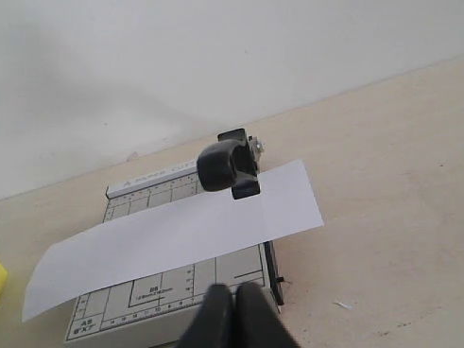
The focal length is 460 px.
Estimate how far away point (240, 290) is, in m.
0.111
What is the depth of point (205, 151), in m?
0.235
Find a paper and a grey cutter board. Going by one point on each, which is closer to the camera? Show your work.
Paper: at (204, 226), depth: about 44.7 cm
Grey cutter board: at (141, 313), depth: about 38.1 cm
Depths: 38.1 < 44.7
Closer to the camera: grey cutter board
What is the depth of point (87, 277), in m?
0.444
